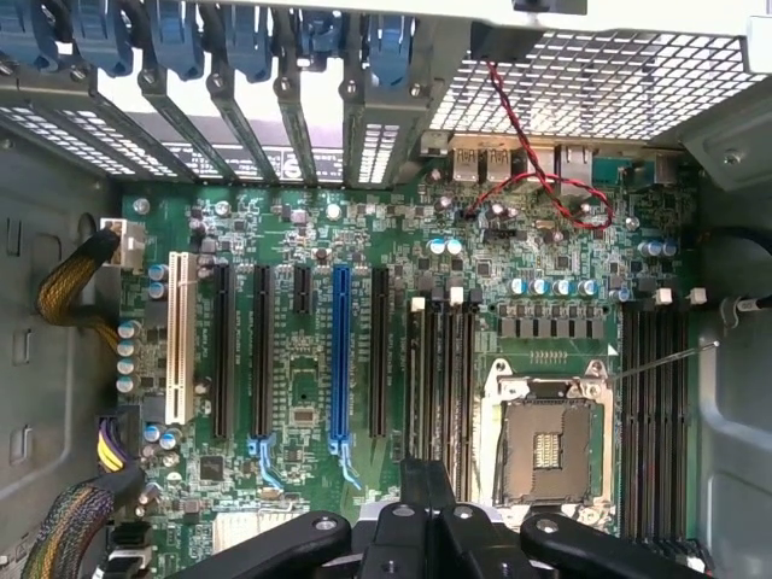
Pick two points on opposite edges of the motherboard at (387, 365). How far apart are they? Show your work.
Real size ≈ 27.4 cm
Endpoints: (117, 382), (624, 351)
Size in the image = √((624 − 117)² + (382 − 351)²) = 508 px
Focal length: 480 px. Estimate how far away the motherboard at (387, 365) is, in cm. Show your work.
Depth = focal length × real size / size in the image = 480 × 27.4 / 508 = 25.9 cm
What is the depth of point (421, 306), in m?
0.241
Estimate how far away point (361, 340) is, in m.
0.258
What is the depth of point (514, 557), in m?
0.081
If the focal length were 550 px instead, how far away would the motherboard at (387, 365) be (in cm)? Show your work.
Depth = focal length × real size / size in the image = 550 × 27.4 / 508 = 29.7 cm
